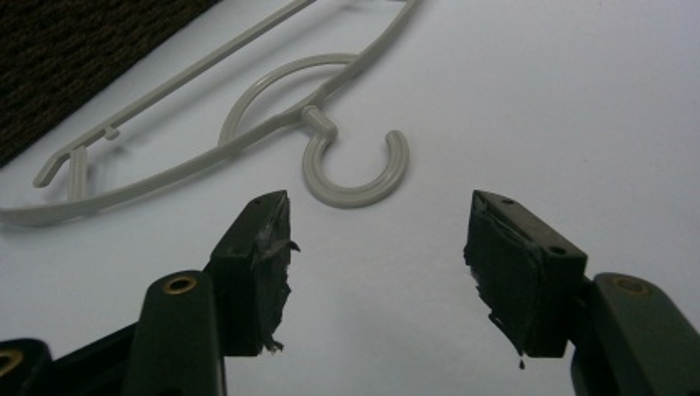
Who's closer to the camera, pixel <141, 126> or the hook seen at <350, 197>?
The hook seen at <350, 197>
Who's closer to the camera, pixel <453, 113> or pixel <463, 375>?
Pixel <463, 375>
Who's closer to the camera, pixel <560, 86> or pixel <103, 380>?
Pixel <103, 380>
